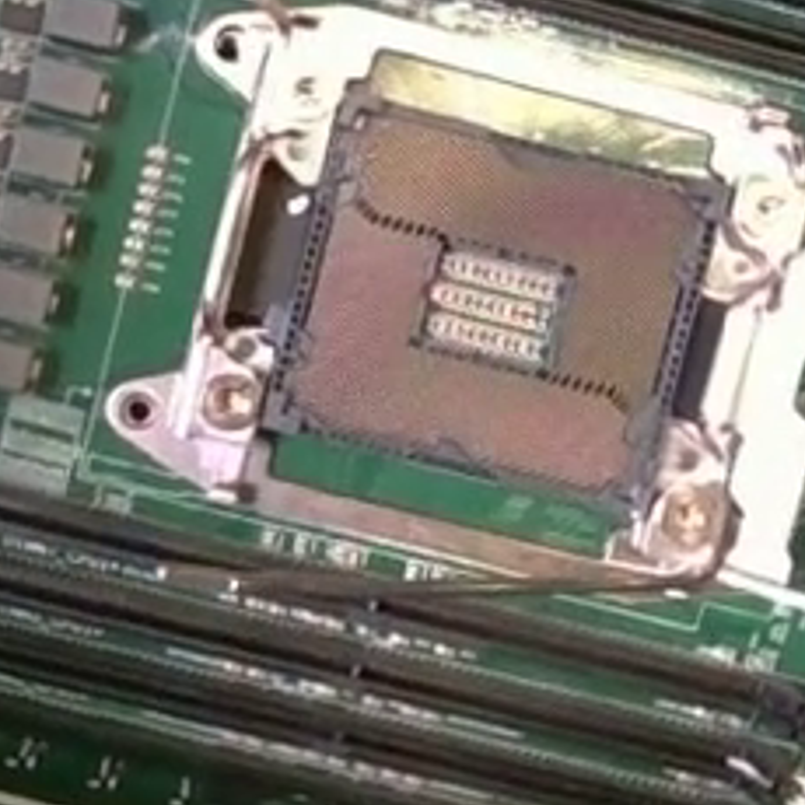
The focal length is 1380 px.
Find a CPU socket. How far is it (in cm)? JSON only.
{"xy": [519, 267], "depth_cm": 20.7}
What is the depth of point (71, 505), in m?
0.21
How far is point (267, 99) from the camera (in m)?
0.20
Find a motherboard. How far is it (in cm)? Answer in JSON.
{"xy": [568, 348], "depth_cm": 20.7}
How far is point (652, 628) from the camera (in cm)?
20.9
